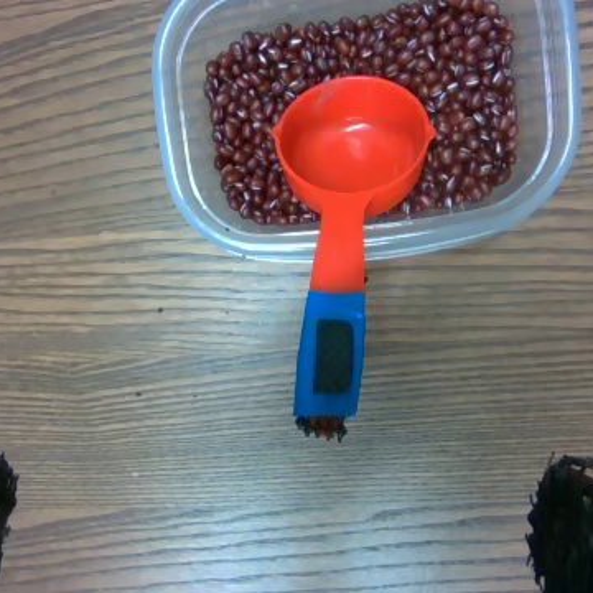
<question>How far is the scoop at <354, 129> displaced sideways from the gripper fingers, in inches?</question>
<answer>right 1.3 inches</answer>
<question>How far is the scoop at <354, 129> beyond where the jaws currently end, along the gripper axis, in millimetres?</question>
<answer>183 millimetres</answer>
